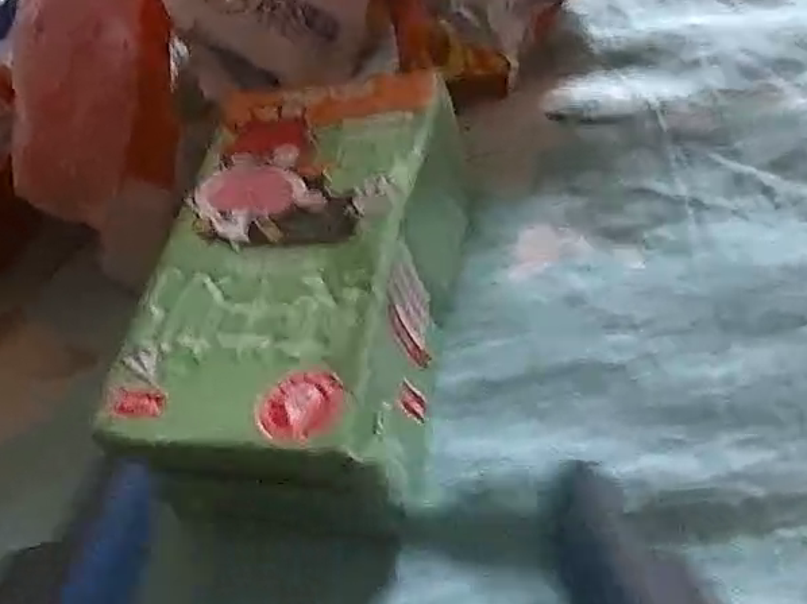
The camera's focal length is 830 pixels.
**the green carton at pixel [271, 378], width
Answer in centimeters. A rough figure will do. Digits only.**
5

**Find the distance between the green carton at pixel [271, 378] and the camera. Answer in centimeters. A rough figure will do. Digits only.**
13

